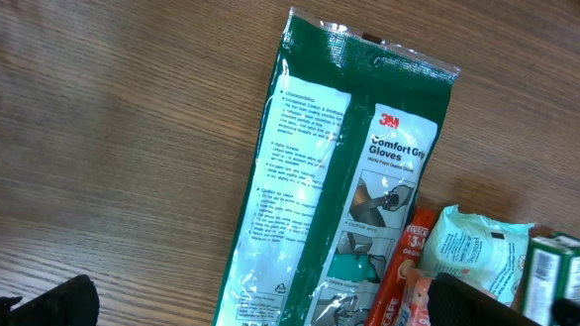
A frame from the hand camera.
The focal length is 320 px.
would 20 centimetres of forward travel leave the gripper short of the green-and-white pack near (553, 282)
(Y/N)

N

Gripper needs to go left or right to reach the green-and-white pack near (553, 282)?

Right

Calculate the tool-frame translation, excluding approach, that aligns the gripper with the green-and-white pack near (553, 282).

Right by 23.1 centimetres; down by 11.4 centimetres

